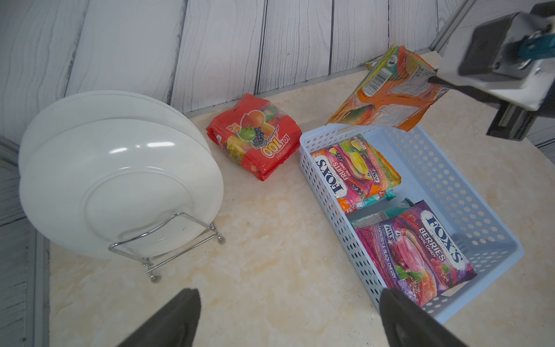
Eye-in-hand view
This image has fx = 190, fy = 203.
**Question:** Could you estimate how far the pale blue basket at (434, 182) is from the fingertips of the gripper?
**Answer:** 44.0 centimetres

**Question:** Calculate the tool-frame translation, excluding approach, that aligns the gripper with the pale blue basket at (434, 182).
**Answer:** right 31.1 centimetres / down 9.1 centimetres

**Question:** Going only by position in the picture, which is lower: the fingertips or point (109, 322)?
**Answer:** point (109, 322)

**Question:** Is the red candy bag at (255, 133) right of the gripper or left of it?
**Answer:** left

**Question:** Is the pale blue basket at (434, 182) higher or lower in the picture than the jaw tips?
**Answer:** higher

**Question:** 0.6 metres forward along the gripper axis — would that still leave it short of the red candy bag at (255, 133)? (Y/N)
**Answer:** N

